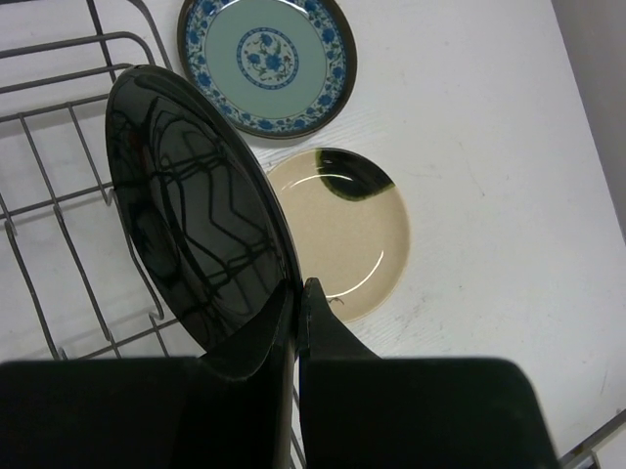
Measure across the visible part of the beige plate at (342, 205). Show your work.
True span ≈ 15.3 cm
Edges: (321, 148), (376, 307)
Span in the image = √((376 - 321)² + (307 - 148)²) = 168 px
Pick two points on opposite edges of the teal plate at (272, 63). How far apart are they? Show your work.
True span ≈ 14.7 cm
Edges: (184, 69), (356, 69)
Span in the image = 356 - 184 = 172 px
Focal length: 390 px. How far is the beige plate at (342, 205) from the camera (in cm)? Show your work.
Depth = focal length × true span / span in the image = 390 × 15.3 / 168 = 35.5 cm
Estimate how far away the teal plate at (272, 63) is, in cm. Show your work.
Depth = focal length × true span / span in the image = 390 × 14.7 / 172 = 33.3 cm
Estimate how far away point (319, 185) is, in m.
0.346
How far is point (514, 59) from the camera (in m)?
0.420
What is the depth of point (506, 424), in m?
0.030
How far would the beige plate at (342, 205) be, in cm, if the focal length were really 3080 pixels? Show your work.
Depth = focal length × true span / span in the image = 3080 × 15.3 / 168 = 280.5 cm
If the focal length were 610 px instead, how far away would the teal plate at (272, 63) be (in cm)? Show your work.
Depth = focal length × true span / span in the image = 610 × 14.7 / 172 = 52.1 cm
